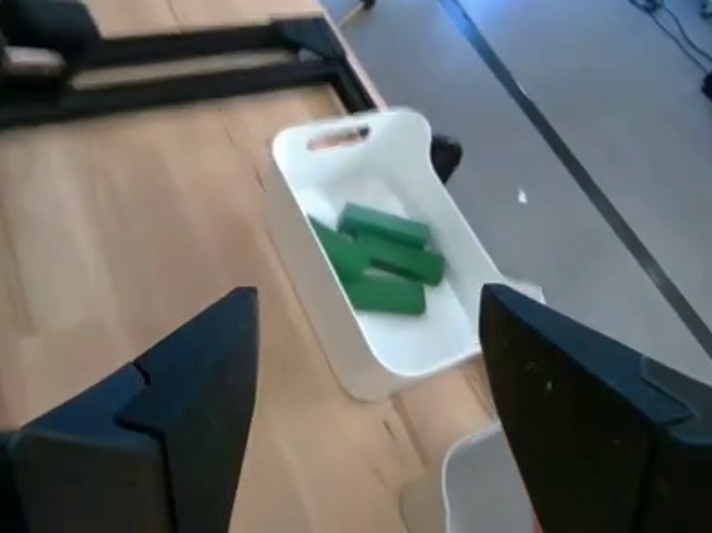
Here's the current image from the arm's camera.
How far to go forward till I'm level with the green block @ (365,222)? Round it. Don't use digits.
Thirty-three centimetres.
